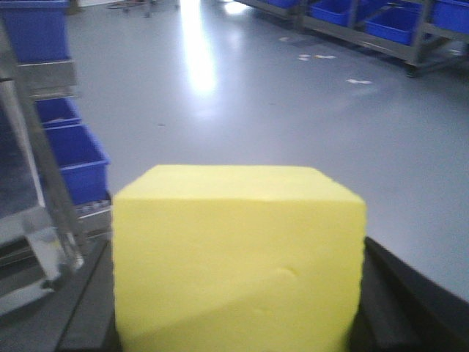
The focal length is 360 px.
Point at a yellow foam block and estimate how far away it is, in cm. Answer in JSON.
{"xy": [238, 257], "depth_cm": 8.0}
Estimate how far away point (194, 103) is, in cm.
257.6
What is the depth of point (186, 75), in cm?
301.7
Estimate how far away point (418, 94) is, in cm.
245.1
